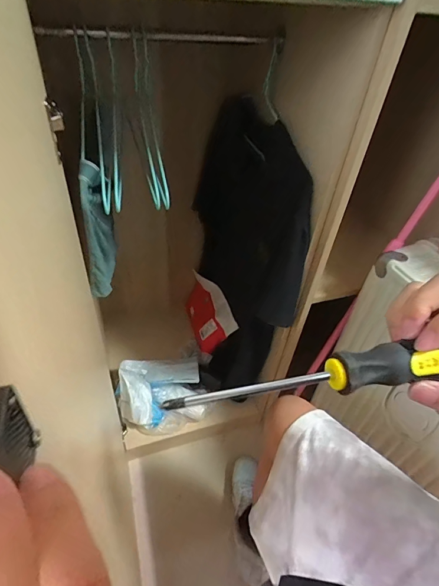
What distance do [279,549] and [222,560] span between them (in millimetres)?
497

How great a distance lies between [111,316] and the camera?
128.8cm

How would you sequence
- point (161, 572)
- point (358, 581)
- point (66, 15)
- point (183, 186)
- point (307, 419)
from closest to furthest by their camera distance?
point (358, 581) → point (307, 419) → point (66, 15) → point (161, 572) → point (183, 186)

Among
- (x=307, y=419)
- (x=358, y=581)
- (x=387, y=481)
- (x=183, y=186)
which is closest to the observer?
(x=358, y=581)

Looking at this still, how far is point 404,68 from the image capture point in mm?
477

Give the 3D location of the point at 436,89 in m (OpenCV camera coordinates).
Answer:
(0.360, -0.337, 0.592)

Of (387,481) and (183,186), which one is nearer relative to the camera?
(387,481)

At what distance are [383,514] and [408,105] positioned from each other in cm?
63.5

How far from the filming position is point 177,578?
2.801 feet

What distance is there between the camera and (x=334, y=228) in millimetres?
971

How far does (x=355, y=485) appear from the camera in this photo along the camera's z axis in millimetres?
487

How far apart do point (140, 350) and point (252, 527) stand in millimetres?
893

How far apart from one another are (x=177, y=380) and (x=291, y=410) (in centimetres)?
49.0

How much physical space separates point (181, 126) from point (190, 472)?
98.4cm

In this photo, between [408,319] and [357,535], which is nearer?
[408,319]

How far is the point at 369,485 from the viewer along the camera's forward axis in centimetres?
48.2

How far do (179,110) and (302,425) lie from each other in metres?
0.864

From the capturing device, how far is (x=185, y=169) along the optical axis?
1.171m

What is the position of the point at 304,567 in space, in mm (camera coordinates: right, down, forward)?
(108, 349, 454)

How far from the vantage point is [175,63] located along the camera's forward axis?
0.852 m

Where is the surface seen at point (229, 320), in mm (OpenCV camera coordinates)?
(30, 86, 1113)

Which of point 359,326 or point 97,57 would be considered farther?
point 359,326

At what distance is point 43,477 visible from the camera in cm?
11.4
